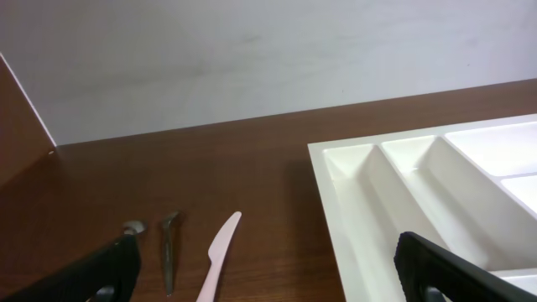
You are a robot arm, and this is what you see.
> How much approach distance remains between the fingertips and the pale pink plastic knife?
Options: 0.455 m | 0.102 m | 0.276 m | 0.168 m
0.168 m
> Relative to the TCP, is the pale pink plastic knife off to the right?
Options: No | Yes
No
